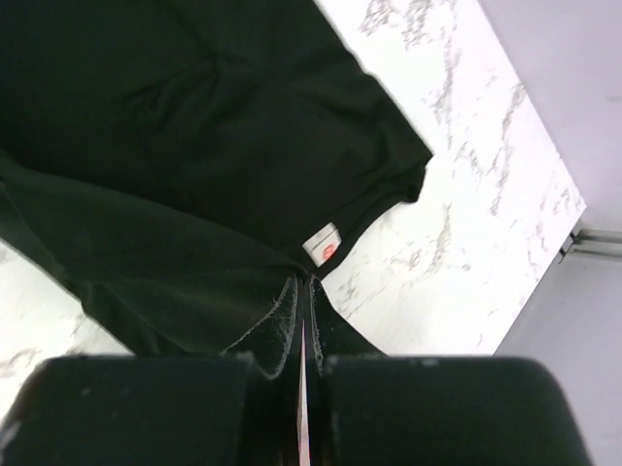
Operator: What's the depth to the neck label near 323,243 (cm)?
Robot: I'd say 32.8 centimeters.
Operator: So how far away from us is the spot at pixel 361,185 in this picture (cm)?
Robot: About 33.5 centimeters.
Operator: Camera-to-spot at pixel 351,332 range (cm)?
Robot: Depth: 9.2 centimeters.
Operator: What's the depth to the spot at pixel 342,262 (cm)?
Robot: Looks like 34.2 centimeters.
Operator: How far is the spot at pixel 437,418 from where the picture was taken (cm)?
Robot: About 3.1 centimeters.
